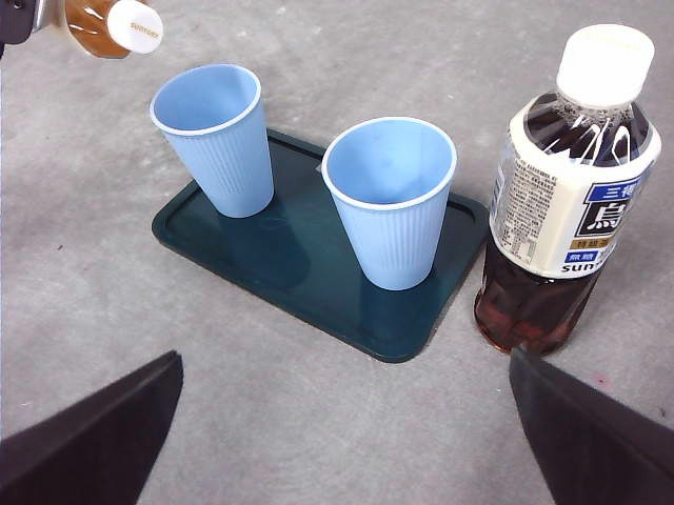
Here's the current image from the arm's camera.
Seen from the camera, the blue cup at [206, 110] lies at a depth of 391 mm.
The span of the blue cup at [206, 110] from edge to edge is 72 mm.
